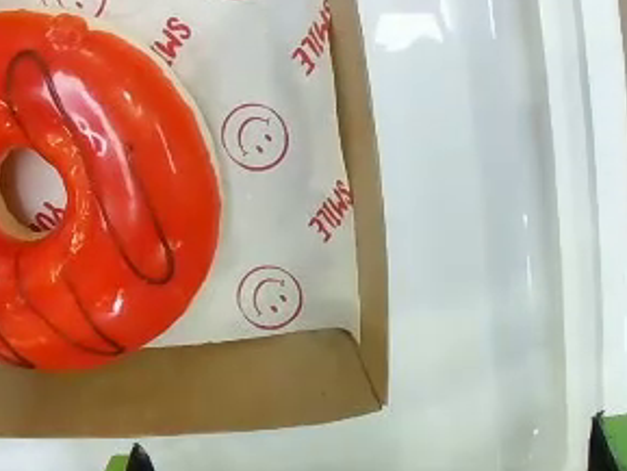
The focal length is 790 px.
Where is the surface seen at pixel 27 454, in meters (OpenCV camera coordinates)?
(-0.092, 0.071, 0.237)

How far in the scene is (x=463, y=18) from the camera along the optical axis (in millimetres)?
192

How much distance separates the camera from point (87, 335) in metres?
0.181

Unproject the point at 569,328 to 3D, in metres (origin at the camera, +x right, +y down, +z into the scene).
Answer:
(0.067, 0.024, 0.197)

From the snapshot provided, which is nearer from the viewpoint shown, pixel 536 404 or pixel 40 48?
pixel 40 48

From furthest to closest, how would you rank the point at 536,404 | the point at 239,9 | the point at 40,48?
1. the point at 536,404
2. the point at 239,9
3. the point at 40,48

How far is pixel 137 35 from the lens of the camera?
19.6 cm

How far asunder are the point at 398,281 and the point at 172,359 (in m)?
0.066

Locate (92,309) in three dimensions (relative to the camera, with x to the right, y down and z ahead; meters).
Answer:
(-0.052, 0.017, 0.178)

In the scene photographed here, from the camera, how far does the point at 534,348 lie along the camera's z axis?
215 mm

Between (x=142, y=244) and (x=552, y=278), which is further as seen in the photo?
(x=552, y=278)

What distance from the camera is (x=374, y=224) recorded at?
0.196 metres

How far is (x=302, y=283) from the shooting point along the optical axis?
0.214 meters

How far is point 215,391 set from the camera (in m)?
0.204

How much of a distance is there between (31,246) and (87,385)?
0.159 feet

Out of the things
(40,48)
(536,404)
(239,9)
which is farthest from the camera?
(536,404)

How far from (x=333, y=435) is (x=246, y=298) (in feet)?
0.162

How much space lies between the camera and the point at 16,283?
6.99 inches

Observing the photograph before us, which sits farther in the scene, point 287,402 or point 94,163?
point 287,402

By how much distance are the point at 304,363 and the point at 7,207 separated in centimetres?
9.1

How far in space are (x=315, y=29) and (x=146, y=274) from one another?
74mm

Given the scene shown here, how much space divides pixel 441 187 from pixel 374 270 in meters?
0.029

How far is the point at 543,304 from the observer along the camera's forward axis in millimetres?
209
